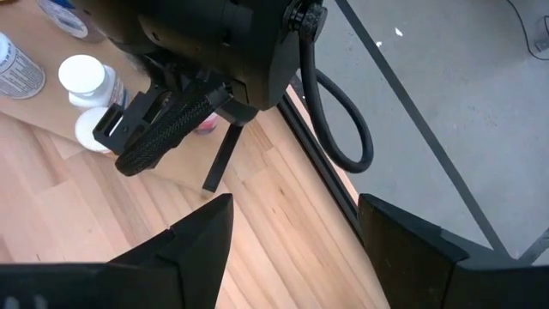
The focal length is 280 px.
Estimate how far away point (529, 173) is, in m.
1.689
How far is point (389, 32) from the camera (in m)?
1.641
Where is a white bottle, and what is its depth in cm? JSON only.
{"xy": [90, 81], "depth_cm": 26.4}
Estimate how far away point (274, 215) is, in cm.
40.9
